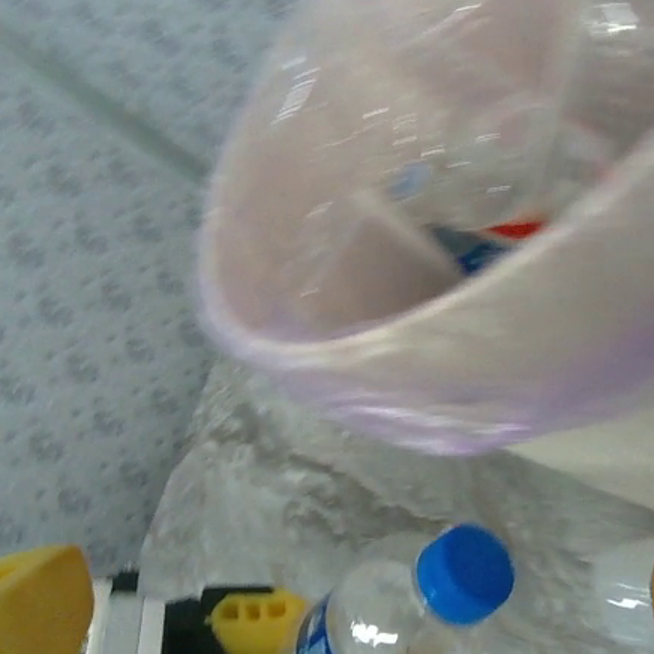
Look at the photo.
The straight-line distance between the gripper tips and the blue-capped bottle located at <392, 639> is 5.7 in.
